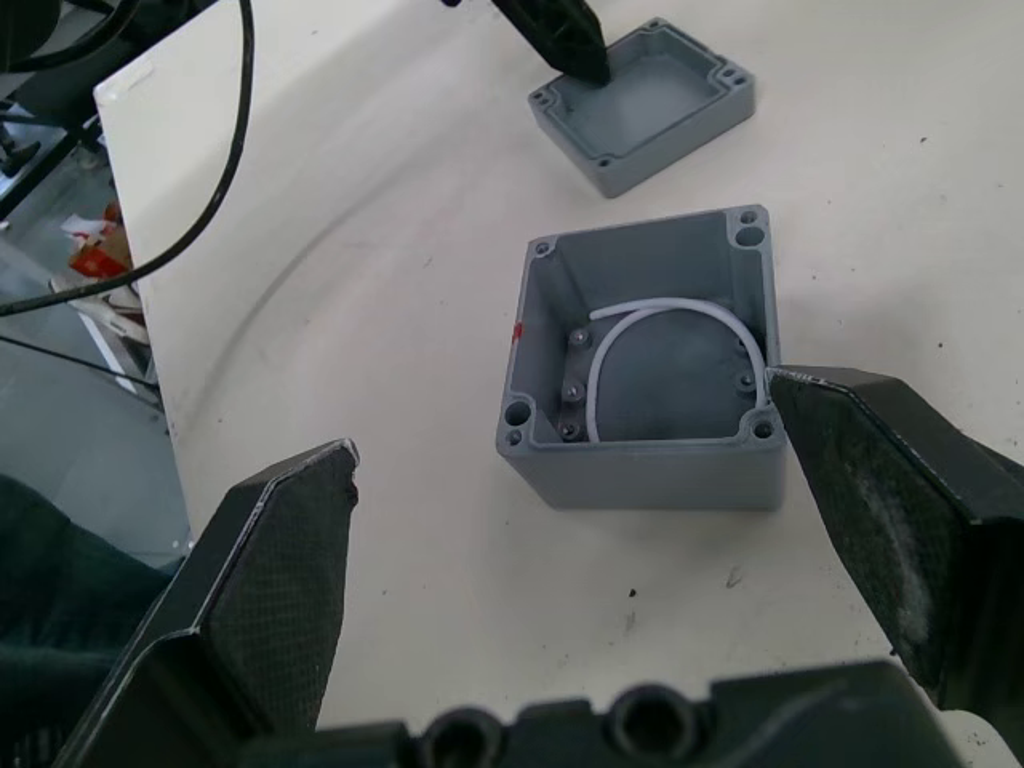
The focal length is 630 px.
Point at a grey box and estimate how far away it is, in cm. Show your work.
Pixel: (674, 95)
Endpoints: (564, 151), (720, 56)
Size in pixels = √((720 - 564)² + (151 - 56)²) = 183 px
Actual size ≈ 7.7 cm
Distance = focal length · actual size / size in pixels = 630 · 7.7 / 183 = 26.5 cm
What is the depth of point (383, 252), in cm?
28.1
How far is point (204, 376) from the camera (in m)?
0.27
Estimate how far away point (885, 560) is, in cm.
7.4
